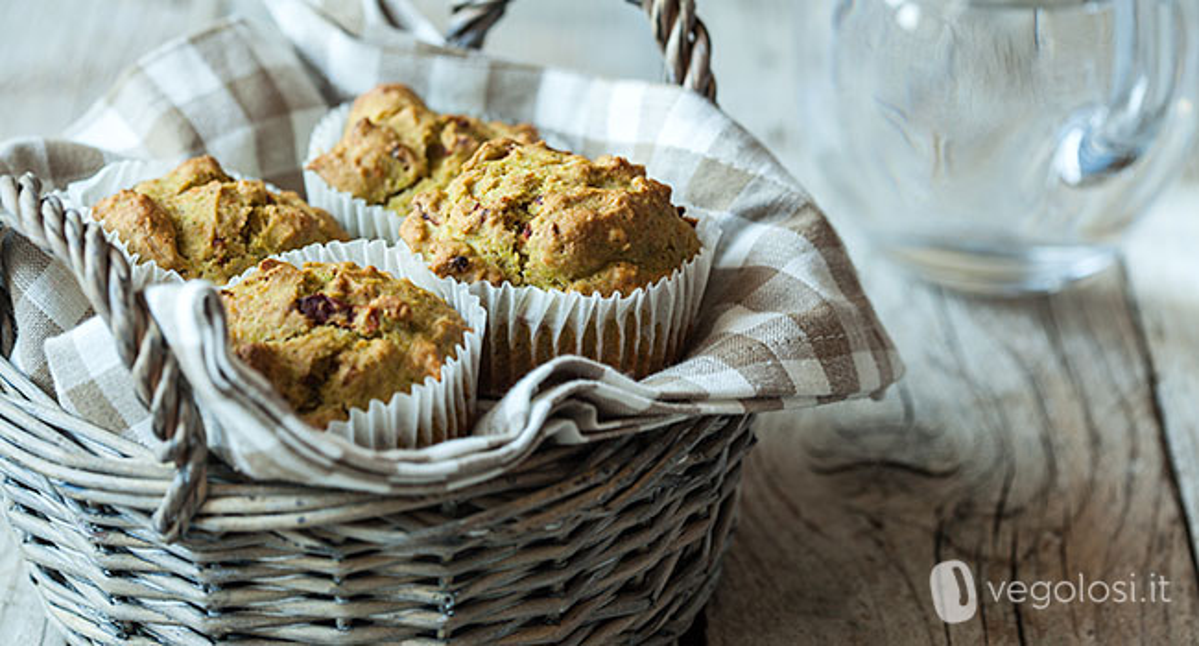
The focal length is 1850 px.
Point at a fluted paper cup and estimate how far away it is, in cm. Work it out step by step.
Pixel: (593, 322)
Opposite edges: (486, 344), (703, 292)
Size in the image = sqrt((703 - 486)^2 + (344 - 292)^2) = 223 px
Real size: about 5.5 cm
Depth = focal length * real size / size in the image = 1850 * 5.5 / 223 = 45.6 cm
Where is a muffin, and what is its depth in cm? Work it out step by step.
Pixel: (563, 259)
Opposite edges: (415, 196), (692, 311)
Size in the image = sqrt((692 - 415)^2 + (311 - 196)^2) = 300 px
Real size: about 7.3 cm
Depth = focal length * real size / size in the image = 1850 * 7.3 / 300 = 45.0 cm
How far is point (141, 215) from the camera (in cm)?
45.7
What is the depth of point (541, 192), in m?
0.460
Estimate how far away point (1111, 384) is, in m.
0.600
